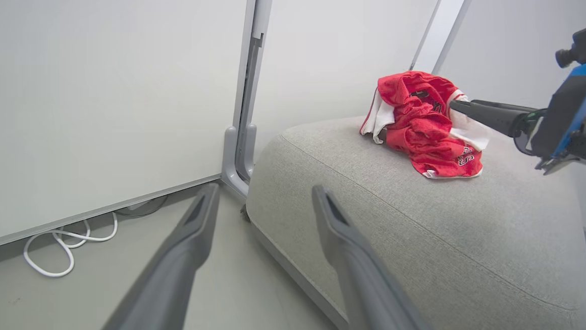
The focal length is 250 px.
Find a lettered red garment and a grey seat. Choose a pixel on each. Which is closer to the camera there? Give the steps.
Lettered red garment: pixel (418, 92), depth ≈ 43.5 cm
Grey seat: pixel (476, 238), depth ≈ 30.3 cm
Compare the depths: 30.3 < 43.5
Answer: grey seat
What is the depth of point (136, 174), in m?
0.610
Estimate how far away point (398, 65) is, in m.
1.236
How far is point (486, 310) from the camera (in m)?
0.268
